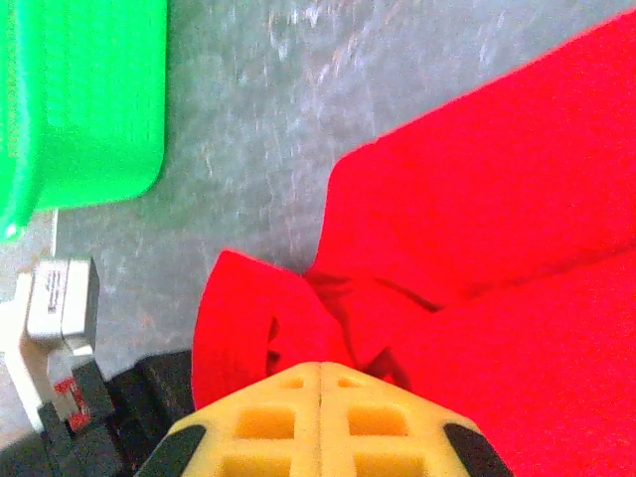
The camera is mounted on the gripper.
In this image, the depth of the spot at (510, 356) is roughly 5.5 in.
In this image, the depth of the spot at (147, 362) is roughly 7.1 in.
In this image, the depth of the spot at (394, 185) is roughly 6.5 in.
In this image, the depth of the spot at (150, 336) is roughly 11.7 in.
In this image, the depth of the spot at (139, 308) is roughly 12.0 in.
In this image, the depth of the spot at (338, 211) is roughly 7.1 in.
